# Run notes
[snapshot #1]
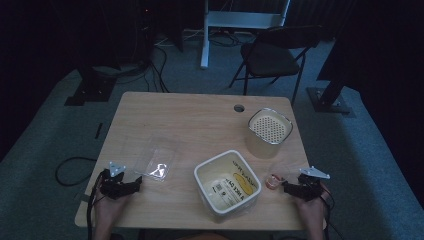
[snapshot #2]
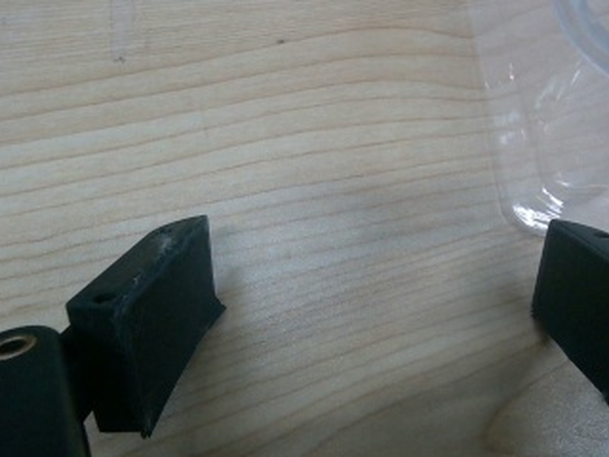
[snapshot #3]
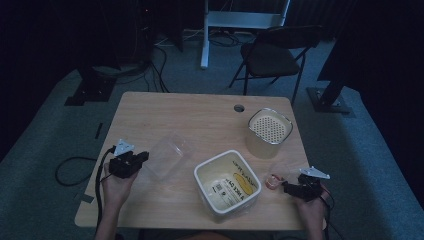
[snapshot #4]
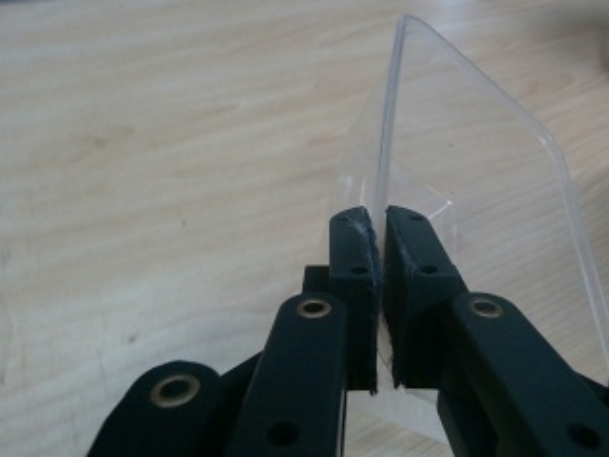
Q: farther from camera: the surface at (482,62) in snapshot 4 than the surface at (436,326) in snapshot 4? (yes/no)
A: Yes.
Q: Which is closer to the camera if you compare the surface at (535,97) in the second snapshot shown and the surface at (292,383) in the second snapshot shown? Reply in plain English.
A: The surface at (292,383) in the second snapshot shown is closer.
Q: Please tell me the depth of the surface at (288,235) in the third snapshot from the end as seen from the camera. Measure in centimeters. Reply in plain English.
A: Looks like 11.2 centimetres.
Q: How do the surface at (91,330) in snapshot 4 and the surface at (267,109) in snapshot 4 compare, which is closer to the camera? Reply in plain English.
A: The surface at (91,330) in snapshot 4, it seems.
